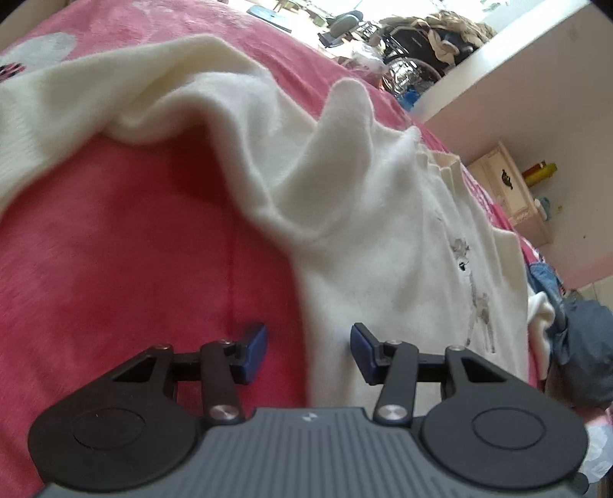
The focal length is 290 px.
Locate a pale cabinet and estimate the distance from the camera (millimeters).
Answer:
(513,195), 1209 millimeters

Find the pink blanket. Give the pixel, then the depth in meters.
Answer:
(115, 249), 0.122 meters

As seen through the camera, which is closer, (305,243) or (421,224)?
(305,243)

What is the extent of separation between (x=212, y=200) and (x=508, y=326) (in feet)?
1.366

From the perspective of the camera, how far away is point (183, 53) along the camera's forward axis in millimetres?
149

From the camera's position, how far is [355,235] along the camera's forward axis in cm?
21.5

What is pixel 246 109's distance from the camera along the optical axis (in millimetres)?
163

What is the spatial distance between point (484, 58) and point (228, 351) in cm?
182.2

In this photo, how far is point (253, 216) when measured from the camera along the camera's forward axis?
0.564 ft

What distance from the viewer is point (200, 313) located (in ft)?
0.454

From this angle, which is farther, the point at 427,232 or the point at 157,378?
the point at 427,232

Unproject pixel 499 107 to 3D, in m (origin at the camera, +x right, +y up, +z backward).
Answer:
(1.062, 0.871, -1.165)

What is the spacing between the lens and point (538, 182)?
125.3cm

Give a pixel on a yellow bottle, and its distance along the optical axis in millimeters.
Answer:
(540, 172), 1200 millimeters

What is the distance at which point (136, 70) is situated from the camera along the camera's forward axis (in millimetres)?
134

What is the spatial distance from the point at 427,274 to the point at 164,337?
0.740 feet

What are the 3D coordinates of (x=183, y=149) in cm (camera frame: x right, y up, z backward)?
(-8.3, 7.6, -16.7)

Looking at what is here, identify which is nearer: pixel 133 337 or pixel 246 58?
pixel 133 337

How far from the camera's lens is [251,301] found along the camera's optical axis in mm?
159

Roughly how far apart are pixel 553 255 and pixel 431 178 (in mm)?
1516
